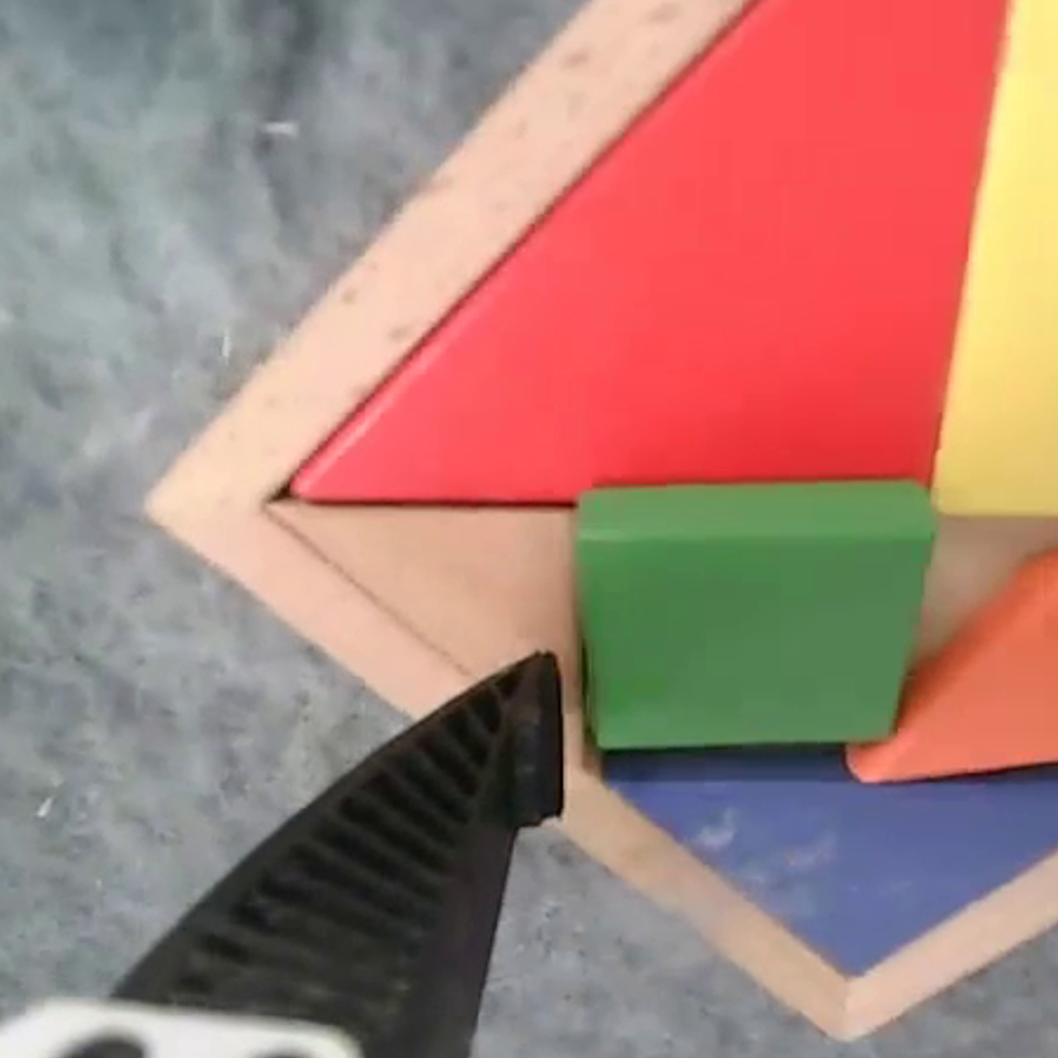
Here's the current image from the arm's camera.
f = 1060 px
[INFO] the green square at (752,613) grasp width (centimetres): 4
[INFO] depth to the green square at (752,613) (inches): 5
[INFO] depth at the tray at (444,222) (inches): 4
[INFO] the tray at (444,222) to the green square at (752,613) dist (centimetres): 5
